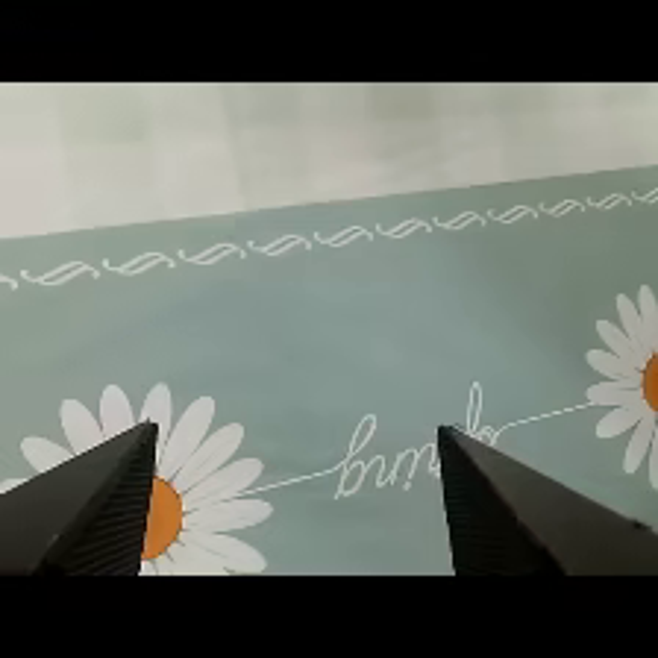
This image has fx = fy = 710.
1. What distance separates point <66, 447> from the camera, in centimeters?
Close to 30.5 cm.
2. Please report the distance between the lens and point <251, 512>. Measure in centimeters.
Approximately 32.9 cm.
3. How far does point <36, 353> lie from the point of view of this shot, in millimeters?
Depth: 305 mm.
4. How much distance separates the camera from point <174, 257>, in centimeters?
Its depth is about 32.9 cm.
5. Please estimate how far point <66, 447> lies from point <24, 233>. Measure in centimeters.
I'd say 9.5 cm.
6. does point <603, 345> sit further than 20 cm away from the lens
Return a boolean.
True
